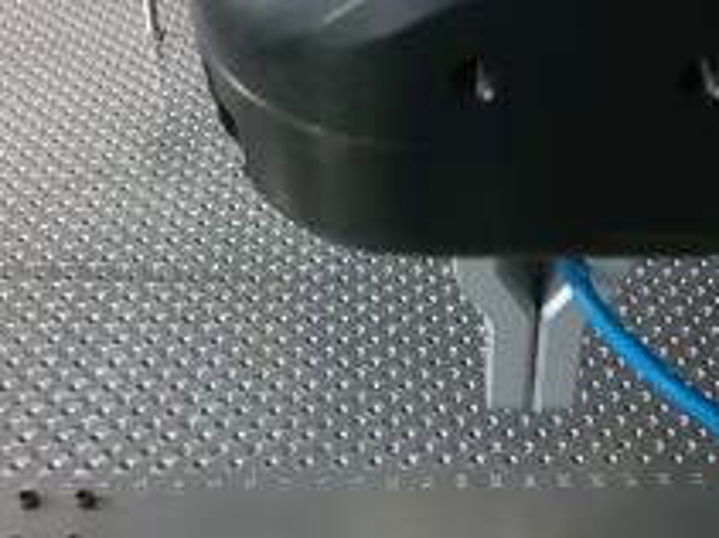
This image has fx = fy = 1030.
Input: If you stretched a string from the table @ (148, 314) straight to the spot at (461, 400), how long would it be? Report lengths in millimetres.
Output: 214
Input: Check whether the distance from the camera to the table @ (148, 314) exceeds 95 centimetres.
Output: No
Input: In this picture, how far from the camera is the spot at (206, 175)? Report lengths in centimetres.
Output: 80.8
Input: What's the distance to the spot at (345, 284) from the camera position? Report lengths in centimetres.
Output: 71.6
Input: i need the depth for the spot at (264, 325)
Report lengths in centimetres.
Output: 68.4
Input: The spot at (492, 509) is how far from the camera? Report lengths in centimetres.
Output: 57.2
